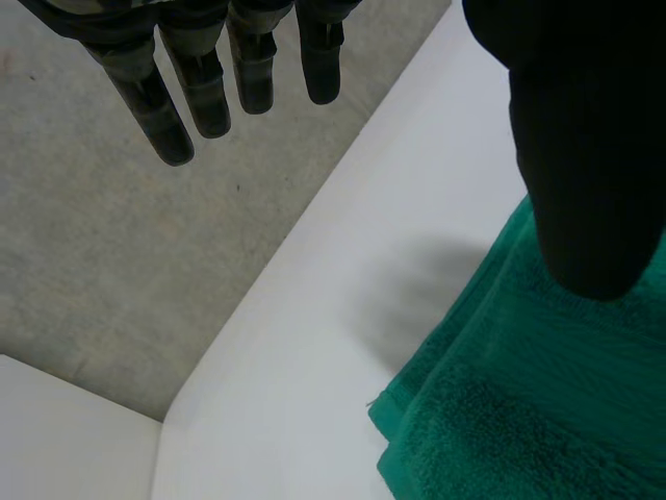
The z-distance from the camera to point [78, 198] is 57 centimeters.
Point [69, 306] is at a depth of 61 centimeters.
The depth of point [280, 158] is 66 centimeters.
